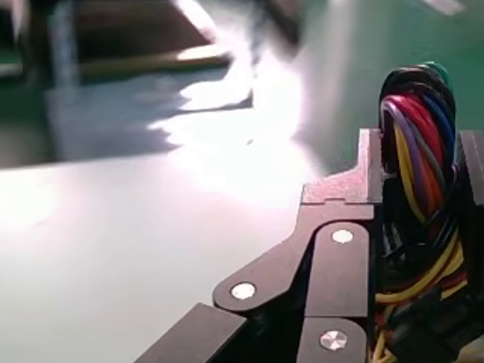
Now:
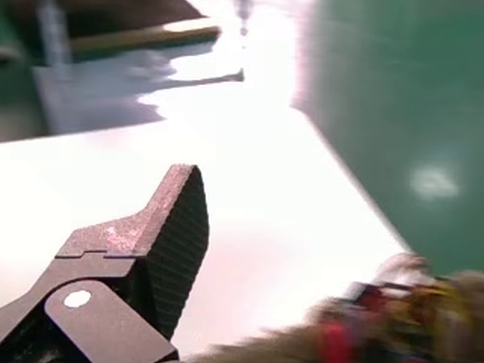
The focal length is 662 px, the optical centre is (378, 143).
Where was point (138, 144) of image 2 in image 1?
[133, 179]
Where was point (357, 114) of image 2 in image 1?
hidden
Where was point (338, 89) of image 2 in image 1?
[344, 121]
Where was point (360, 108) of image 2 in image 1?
hidden
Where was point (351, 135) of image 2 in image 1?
hidden
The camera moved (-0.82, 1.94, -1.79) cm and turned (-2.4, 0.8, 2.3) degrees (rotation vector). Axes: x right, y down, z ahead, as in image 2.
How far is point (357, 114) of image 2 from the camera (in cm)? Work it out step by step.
In image 1: hidden, so can't triangulate
Depth by eye ≈ 235.0 cm
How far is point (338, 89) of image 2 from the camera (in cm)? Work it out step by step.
In image 1: (344, 121)
Lens distortion: small
Corrected for the turn = (344, 121) rotated by (2.4, -0.8, -2.3) degrees = (333, 95)
Parallax in y = 95 - 89 = 6 px, too small to triangulate
Depth by eye ≈ 247.3 cm
